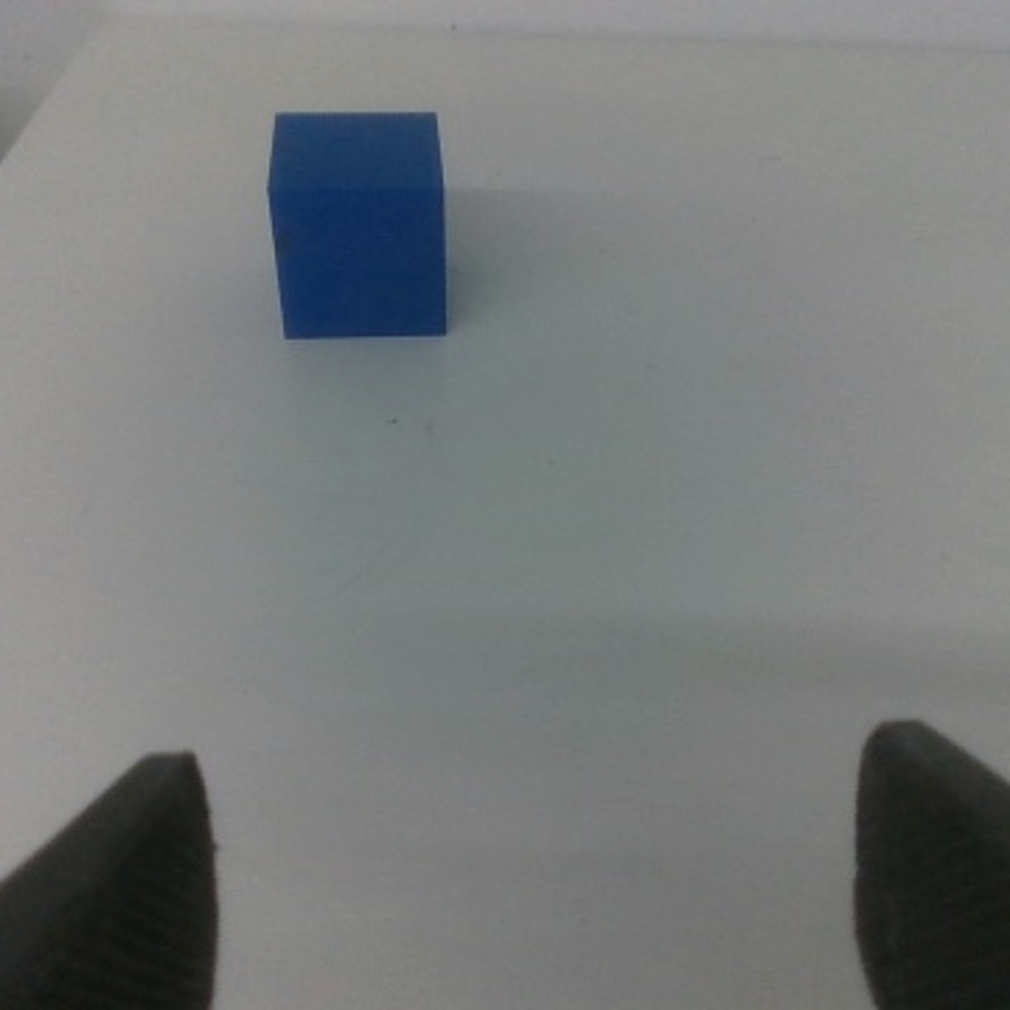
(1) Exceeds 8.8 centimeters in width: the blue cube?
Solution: No
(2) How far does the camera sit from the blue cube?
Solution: 37.6 centimeters
